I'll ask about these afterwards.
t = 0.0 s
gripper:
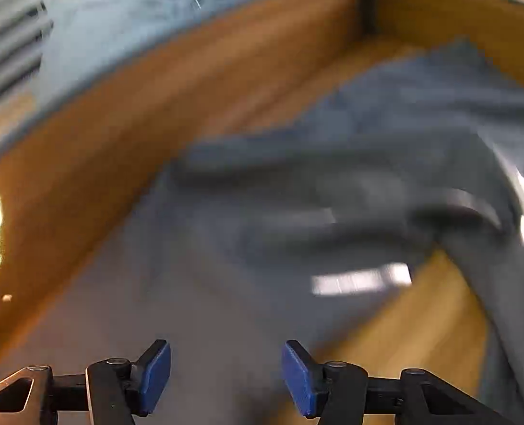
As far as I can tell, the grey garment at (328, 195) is 279 mm from the camera.
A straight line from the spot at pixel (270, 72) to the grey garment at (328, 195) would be 187 mm long.
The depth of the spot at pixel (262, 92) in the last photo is 389 mm.
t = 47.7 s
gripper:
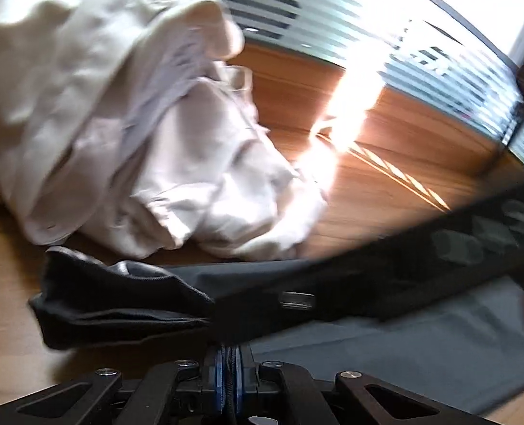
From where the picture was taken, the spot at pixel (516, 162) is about 842 mm away.
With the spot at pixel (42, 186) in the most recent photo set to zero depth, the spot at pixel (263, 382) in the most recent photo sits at -98 mm.
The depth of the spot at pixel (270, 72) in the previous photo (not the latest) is 388 mm.
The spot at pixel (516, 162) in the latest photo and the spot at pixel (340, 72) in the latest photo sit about 653 mm from each other.
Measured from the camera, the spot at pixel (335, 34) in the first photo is 447 mm away.
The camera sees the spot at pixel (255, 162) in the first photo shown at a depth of 310 mm.
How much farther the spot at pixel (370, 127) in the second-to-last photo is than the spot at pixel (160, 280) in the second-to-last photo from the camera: 69 mm.
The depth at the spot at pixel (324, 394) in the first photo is 84 mm.
